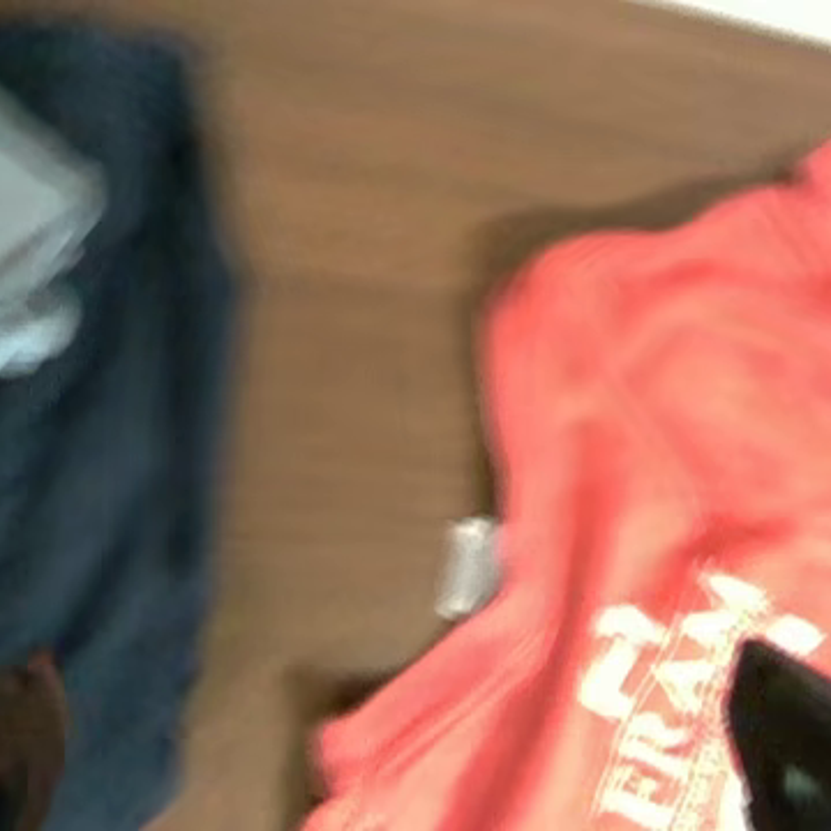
(1) In which lateral direction, left or right, does the navy garment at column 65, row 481 sit relative to the gripper?
Solution: Easy: left.
(2) How far forward must the end effector still travel before its fingertips draw level with the navy garment?
Solution: 10.2 centimeters from the fingertips.
